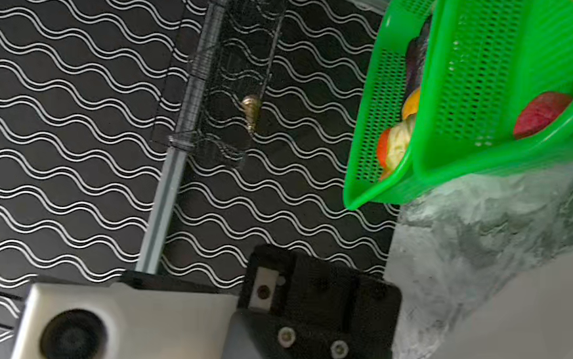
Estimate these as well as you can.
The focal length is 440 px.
- How much farther away does the surface at (318, 238) sit than the surface at (445, 96) in centimetres?
- 26.6 centimeters
- Distance of the surface at (426, 241) from camera < 100 centimeters?
- yes
- Nearer to camera: the surface at (56, 327), or the surface at (170, 53)?
- the surface at (56, 327)
- Give me the depth of the surface at (408, 227). Measure in centimetres.
- 69.9 centimeters
- What distance is the surface at (23, 109) from the camera at in centimetres?
- 73.2 centimeters
